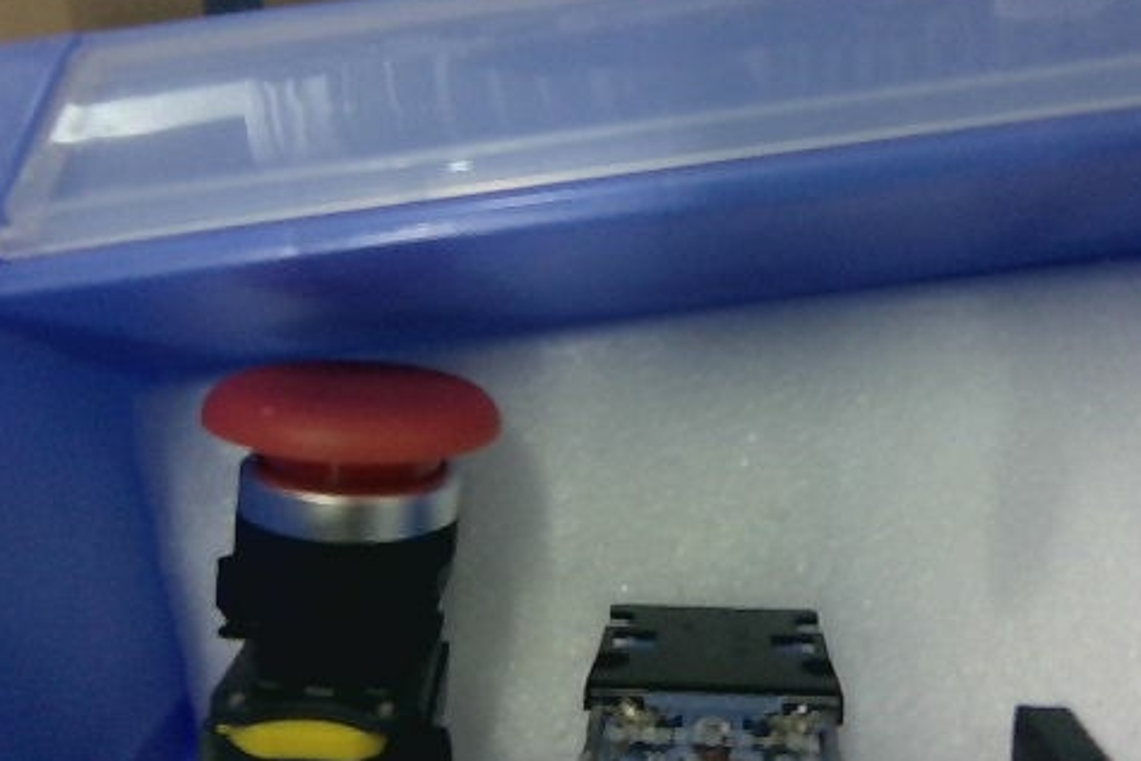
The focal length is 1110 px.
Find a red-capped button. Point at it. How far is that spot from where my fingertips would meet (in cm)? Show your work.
Where the fingertips would meet: at (722, 753), depth ≈ 16.0 cm
Red-capped button: at (375, 428), depth ≈ 14.3 cm
Forward = object depth - fingertip depth = 14.3 - 16.0 = -1.7 cm
Right of the fingertips ≈ -4.6 cm
Down from the fingertips ≈ -4.8 cm
Total distance = √(forward² + right² + down²) = √((-1.7)² + (-4.6)² + (-4.8)²) = 6.9 cm
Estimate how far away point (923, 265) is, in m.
0.165
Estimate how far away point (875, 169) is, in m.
0.132
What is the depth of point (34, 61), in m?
0.143
